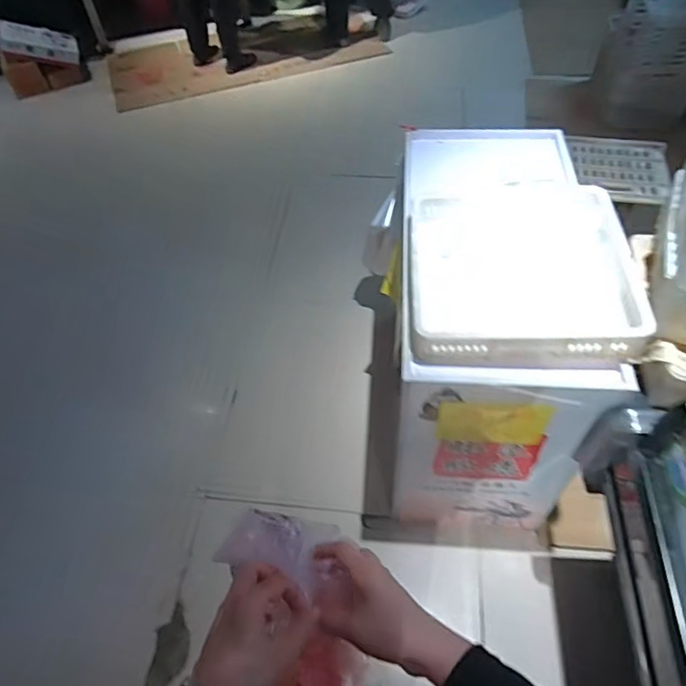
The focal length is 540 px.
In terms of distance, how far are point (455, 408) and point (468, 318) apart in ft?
0.58

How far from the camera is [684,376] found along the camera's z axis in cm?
122.0

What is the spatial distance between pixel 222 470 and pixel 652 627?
1171 millimetres

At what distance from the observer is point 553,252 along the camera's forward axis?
1.10 meters

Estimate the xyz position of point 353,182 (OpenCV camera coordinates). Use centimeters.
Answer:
(4.4, -68.9, 231.1)

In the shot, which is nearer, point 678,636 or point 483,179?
point 678,636

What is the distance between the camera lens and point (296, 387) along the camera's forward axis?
179.3cm

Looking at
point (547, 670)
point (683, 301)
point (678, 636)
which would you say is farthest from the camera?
point (547, 670)

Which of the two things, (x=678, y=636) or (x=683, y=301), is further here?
(x=683, y=301)

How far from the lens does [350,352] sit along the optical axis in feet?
6.11

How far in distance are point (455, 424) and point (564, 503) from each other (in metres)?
0.61

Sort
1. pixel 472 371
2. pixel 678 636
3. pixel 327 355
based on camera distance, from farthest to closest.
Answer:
1. pixel 327 355
2. pixel 472 371
3. pixel 678 636

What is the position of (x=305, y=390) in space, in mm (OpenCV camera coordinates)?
(-126, 159, 1787)

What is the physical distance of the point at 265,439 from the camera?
168.6 cm

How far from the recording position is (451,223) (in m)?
1.16

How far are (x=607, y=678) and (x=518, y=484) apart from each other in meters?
0.46

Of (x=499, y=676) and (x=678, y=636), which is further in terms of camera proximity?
(x=499, y=676)

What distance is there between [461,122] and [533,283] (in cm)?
185.8

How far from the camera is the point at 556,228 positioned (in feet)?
3.68

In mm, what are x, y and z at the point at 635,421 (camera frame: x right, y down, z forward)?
(502, 135, 923)

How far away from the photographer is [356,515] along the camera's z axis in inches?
60.68

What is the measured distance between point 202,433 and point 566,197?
1223mm

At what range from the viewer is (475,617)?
1.34 m
